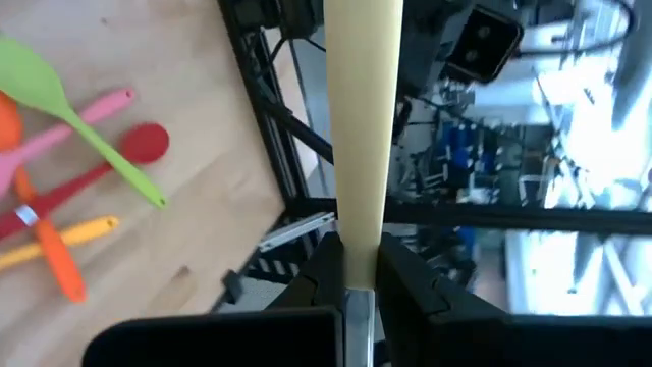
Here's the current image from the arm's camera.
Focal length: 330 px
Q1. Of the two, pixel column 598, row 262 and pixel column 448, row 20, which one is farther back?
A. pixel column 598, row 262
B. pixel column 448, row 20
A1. A

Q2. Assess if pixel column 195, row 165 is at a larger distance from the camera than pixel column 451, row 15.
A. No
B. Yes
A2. B

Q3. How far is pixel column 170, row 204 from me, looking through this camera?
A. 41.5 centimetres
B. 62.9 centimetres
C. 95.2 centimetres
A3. A

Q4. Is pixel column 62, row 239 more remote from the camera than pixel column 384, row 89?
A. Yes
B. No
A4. A

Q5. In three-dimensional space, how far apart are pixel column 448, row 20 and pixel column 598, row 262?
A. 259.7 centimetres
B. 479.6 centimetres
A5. B

